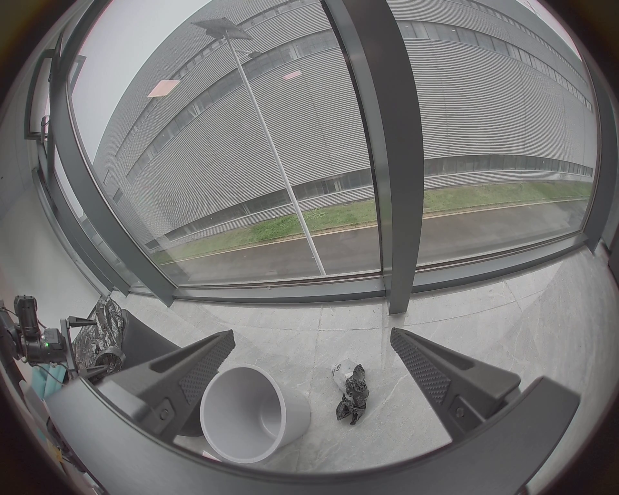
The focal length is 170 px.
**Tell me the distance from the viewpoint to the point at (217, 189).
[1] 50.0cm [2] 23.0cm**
1

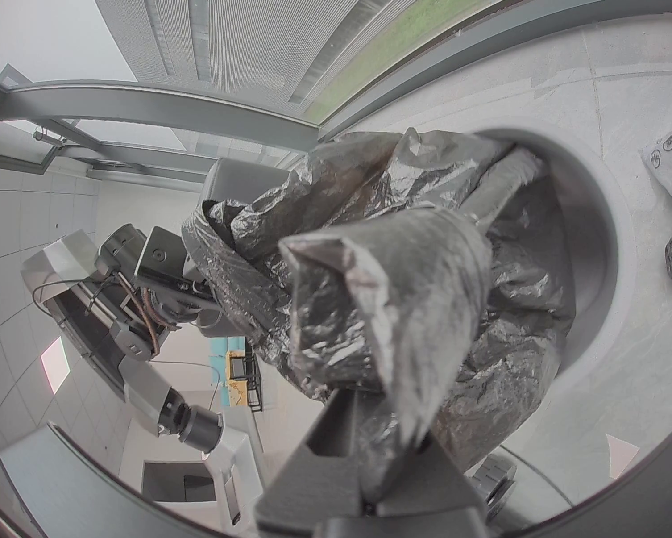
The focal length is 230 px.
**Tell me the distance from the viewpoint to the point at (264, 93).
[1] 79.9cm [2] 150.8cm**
1

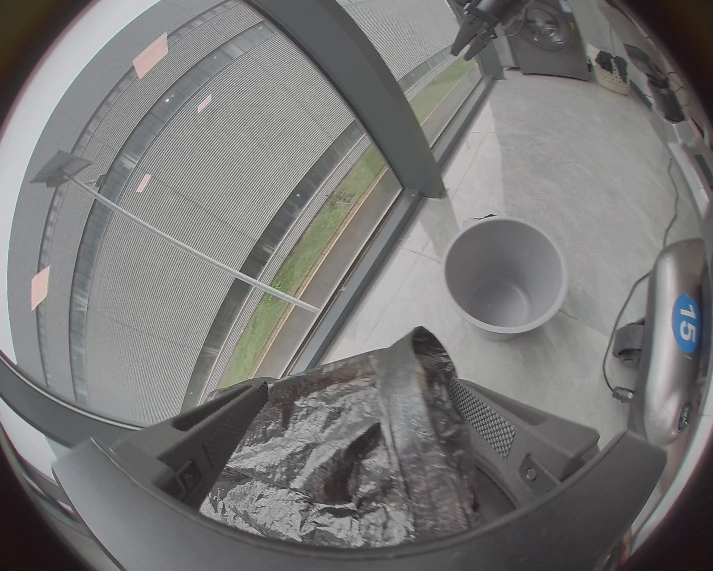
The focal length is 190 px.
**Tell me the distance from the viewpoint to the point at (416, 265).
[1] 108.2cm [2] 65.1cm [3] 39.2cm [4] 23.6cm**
2

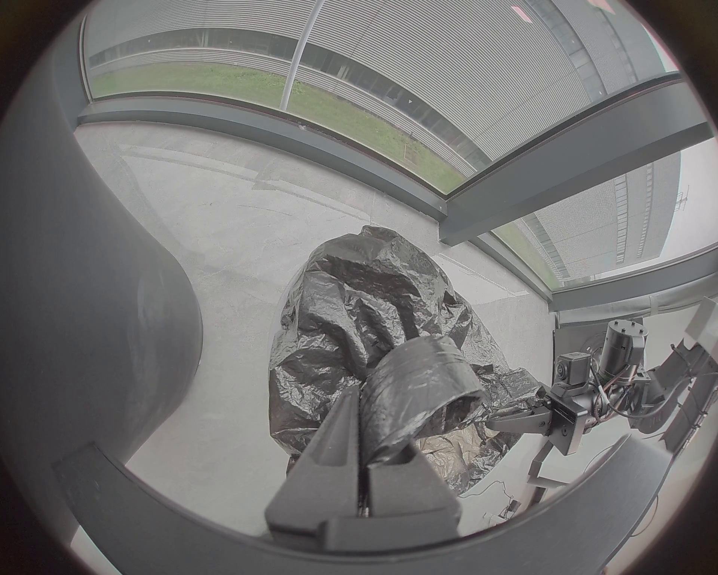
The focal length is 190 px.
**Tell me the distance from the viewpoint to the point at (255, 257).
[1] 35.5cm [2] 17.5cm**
1

